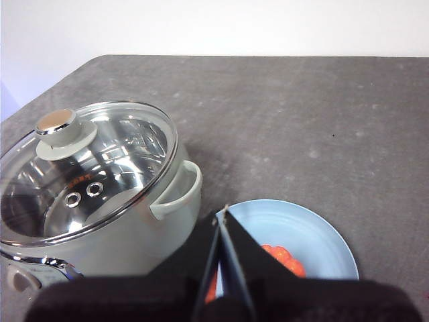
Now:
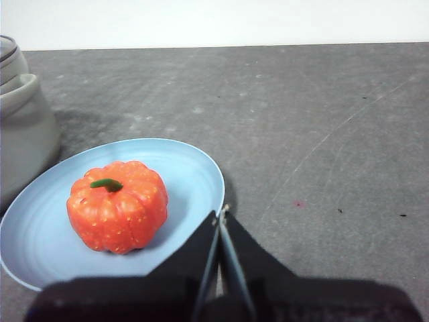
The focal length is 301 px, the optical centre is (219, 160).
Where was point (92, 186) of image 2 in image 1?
hidden
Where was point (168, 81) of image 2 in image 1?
[278, 108]
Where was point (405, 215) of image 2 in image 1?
out of view
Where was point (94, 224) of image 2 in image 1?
hidden
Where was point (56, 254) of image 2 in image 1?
hidden
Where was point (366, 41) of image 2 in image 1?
out of view
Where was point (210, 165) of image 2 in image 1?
[340, 242]
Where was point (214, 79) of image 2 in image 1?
[325, 108]
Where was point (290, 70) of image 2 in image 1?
[412, 100]
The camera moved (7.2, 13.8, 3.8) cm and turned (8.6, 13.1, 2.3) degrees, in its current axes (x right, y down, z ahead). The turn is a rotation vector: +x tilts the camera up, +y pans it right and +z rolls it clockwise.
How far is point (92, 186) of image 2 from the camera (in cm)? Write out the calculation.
Match in image 1: hidden, so can't triangulate
Depth ≈ 21.8 cm
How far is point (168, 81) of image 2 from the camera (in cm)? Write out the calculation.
Match in image 1: (278, 108)
Lens distortion: small
Without the rotation = (278, 108) rotated by (-8.6, -13.1, -2.3) degrees = (207, 153)
Shift in y = 153 - 81 = 72 px
Pixels from centre = 153 - 160 = -7 px
Depth = (focal length × move down - pixels from centre × move ahead) / shift = (301 × 13.8 - (-7) × 3.8) / 72 = (4153.8 - (-26.6)) / 72 = 4180.4 / 72 = 58.1 cm
